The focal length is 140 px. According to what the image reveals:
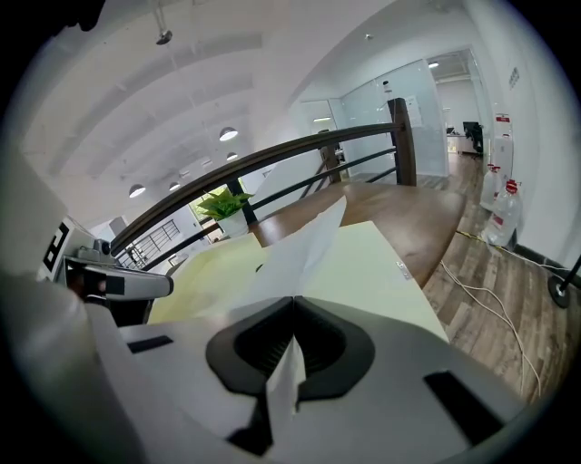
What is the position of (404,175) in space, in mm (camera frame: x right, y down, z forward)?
(1113, -561, 1104)

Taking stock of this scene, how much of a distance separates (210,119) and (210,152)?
4.294 ft

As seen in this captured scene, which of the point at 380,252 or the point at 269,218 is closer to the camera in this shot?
the point at 380,252

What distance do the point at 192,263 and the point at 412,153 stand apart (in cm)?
187.1

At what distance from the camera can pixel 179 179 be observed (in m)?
4.231

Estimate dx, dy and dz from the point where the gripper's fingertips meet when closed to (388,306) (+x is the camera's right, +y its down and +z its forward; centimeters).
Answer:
(12.5, 4.2, 3.2)

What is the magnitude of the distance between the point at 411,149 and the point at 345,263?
1603mm

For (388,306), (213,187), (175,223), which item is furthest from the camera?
(175,223)

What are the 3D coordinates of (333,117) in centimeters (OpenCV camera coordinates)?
(112.6, -320.5, 313.0)

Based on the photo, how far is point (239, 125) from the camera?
388.1 cm

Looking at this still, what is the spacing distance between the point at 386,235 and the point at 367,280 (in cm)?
12.1

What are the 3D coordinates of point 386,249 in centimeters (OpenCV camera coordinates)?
(16.5, 3.3, 21.7)

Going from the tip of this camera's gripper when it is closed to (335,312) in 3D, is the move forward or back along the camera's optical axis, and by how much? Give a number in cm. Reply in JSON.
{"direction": "back", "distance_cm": 3.0}

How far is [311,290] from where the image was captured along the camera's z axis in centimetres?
20.6

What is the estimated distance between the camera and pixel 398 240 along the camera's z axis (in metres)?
0.222

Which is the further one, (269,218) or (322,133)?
(322,133)

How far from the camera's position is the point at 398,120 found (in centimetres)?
91.2

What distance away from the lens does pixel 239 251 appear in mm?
379

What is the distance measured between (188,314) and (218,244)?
20.8 centimetres

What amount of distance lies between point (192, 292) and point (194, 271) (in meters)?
0.067

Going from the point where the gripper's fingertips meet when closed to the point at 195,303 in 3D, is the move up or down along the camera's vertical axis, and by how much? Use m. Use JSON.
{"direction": "down", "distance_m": 0.113}

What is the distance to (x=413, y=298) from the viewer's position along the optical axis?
131 millimetres

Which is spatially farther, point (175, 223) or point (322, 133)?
point (175, 223)

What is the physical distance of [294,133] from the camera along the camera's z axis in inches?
116.54

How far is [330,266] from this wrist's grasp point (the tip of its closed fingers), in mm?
147

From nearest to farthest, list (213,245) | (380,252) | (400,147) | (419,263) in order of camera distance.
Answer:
(419,263) → (380,252) → (213,245) → (400,147)

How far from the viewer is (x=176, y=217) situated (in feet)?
15.928
